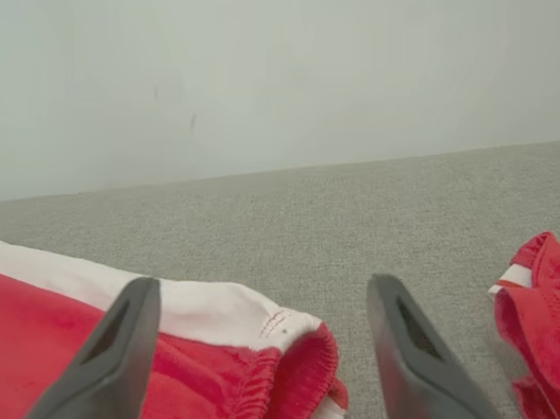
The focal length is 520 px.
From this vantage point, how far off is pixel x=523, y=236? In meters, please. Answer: around 0.269 meters
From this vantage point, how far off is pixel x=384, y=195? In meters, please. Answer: around 0.324 meters
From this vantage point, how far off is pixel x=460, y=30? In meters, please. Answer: around 0.469 meters
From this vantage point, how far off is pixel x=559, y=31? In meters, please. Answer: around 0.458 meters
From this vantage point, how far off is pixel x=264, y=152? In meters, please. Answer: around 0.526 meters
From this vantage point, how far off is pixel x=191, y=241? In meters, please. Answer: around 0.306 meters
